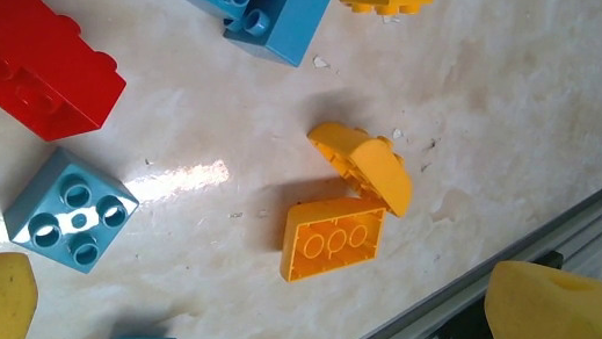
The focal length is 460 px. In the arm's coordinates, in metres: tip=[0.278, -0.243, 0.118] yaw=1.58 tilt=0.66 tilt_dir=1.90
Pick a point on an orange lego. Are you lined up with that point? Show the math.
Orange lego: pixel (331, 235)
Going straight down, the gripper lands at: (100, 145)
Offset right in the picture ≈ 0.105 m
Offset up in the picture ≈ -0.063 m
Picture right, in the arm's axes = (cos(yaw), sin(yaw)) = (cos(1.58), sin(1.58)) = (-0.009, 1.000)
Picture up, in the arm's axes = (-sin(yaw), cos(yaw)) = (-1.000, -0.009)
Move = offset right · picture right + offset up · picture up = 0.105 · (-0.009, 1.000) + (-0.063) · (-1.000, -0.009) = (0.062, 0.106) m
Target = tip + move = (0.278, -0.243) + (0.062, 0.106) = (0.340, -0.137) m
Distance to move = √(0.062² + 0.106²) = 0.123 m
Lined up (within 0.02 m)? 0.123 ≥ 0.02, so no
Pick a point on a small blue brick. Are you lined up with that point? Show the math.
Small blue brick: pixel (71, 211)
Going straight down, the gripper lands at: (100, 145)
Offset right in the picture ≈ -0.017 m
Offset up in the picture ≈ -0.016 m
Picture right, in the arm's axes = (cos(yaw), sin(yaw)) = (cos(1.58), sin(1.58)) = (-0.009, 1.000)
Picture up, in the arm's axes = (-sin(yaw), cos(yaw)) = (-1.000, -0.009)
Move = offset right · picture right + offset up · picture up = -0.017 · (-0.009, 1.000) + (-0.016) · (-1.000, -0.009) = (0.016, -0.017) m
Target = tip + move = (0.278, -0.243) + (0.016, -0.017) = (0.294, -0.260) m
Distance to move = √(0.016² + (-0.017)²) = 0.023 m
Lined up (within 0.02 m)? 0.023 ≥ 0.02, so no
